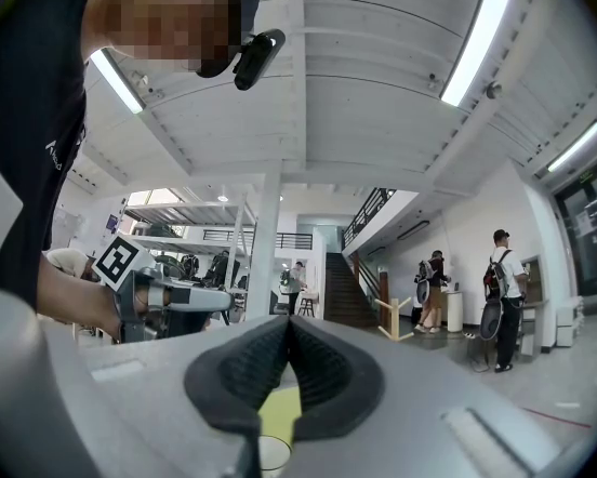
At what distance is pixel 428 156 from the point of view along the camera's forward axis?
200.5 cm

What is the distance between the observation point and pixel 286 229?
685.1 centimetres

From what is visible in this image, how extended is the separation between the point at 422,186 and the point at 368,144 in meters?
1.246

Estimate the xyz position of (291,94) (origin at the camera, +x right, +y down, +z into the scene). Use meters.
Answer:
(-0.060, -1.588, 1.440)

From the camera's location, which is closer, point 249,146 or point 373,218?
point 249,146

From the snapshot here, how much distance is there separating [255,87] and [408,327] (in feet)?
17.375

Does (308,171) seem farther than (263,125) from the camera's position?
Yes

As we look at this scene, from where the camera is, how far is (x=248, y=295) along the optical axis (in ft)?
6.108

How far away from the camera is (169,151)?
74.92 inches

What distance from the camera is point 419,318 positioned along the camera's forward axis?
11.829 ft

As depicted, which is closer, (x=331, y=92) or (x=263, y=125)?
(x=331, y=92)

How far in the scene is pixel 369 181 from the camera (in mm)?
2396

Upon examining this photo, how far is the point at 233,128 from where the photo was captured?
6.087 ft

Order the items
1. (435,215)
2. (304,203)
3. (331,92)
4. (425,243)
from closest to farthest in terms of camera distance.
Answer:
(331,92), (435,215), (425,243), (304,203)

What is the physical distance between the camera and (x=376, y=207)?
4822mm

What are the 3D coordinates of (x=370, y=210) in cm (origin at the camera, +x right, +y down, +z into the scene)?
(248.6, -97.7, 537.0)

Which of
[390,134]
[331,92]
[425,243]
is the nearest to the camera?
[331,92]

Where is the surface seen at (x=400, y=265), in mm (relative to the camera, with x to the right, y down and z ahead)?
(3444, 903, 5031)

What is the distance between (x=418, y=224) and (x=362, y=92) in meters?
3.275

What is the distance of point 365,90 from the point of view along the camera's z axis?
131.4 centimetres

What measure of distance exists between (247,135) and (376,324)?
15.630 feet

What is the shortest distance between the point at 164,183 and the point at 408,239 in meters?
6.569

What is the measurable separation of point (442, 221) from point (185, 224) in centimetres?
541.7
